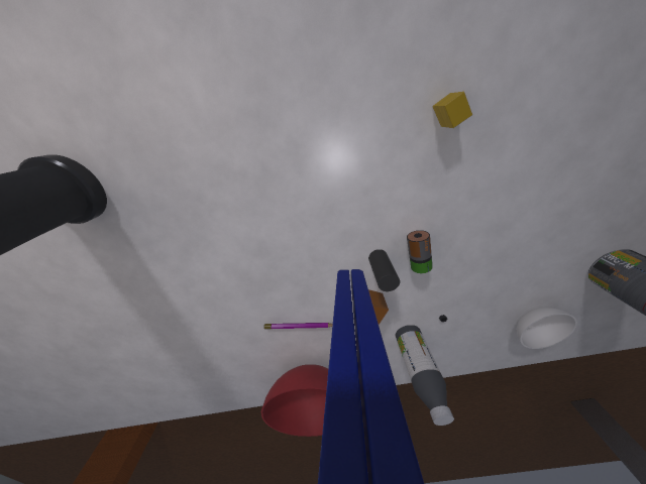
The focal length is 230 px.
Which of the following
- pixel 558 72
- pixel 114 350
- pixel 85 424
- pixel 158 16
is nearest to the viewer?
pixel 158 16

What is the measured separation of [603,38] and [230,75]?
0.412m

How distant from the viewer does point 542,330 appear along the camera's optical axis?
0.475 m

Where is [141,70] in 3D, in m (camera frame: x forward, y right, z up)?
(0.257, -0.200, 0.190)

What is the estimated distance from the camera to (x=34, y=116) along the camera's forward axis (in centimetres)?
27.6

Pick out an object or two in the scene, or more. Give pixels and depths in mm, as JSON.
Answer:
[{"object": "pencil", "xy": [297, 326], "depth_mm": 453}, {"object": "battery", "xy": [420, 251], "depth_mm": 347}, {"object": "block", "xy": [452, 110], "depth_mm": 257}, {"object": "bowl", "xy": [299, 403], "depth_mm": 560}, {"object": "bottle", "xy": [424, 373], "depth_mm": 388}, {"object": "cylinder", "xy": [384, 270], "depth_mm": 332}]

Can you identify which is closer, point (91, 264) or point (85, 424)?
point (91, 264)

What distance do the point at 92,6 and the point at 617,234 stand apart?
758 mm

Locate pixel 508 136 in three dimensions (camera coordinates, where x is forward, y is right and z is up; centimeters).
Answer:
(30.2, 24.0, 13.7)

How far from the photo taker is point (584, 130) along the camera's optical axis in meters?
0.300

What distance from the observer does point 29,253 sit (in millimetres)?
368

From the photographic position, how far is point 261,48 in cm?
25.1

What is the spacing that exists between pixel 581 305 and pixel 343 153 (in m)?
0.560

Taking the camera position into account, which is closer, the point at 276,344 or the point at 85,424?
the point at 276,344

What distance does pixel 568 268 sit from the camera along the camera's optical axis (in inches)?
16.22

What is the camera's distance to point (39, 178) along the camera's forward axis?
10.43 inches

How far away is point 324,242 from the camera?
372 mm

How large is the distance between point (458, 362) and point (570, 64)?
557 millimetres
